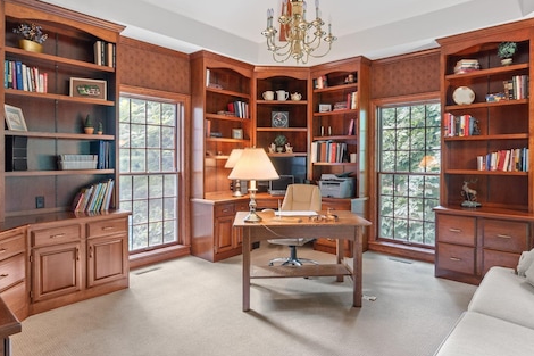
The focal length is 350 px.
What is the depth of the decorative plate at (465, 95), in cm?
407.4
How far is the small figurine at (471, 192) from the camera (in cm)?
405.9
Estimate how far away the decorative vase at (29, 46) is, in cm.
322.5
